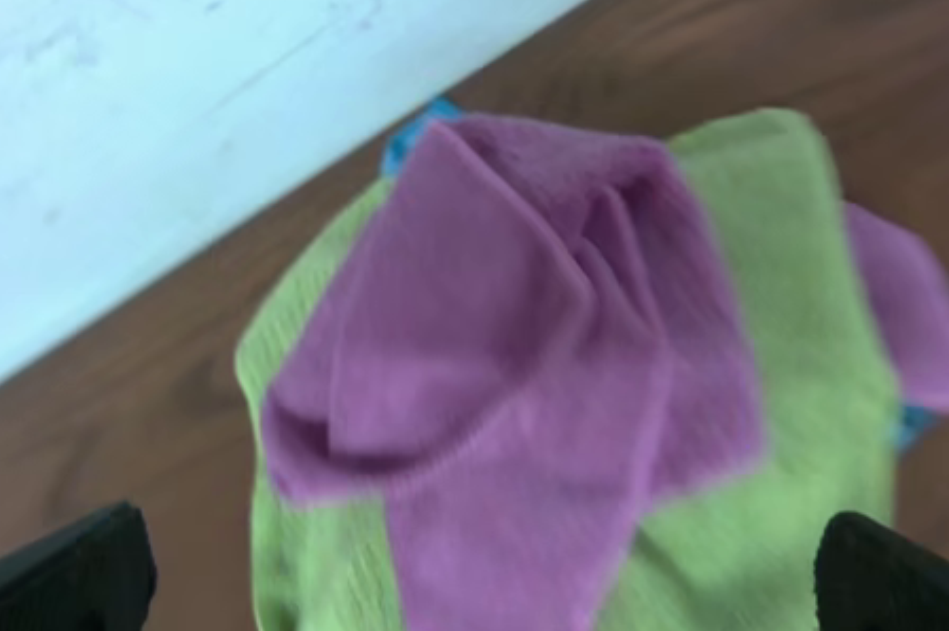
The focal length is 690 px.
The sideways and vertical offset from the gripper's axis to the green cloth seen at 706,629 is 0.075 m to the right and 0.118 m down.
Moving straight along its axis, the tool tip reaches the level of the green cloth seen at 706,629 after 0.090 m.
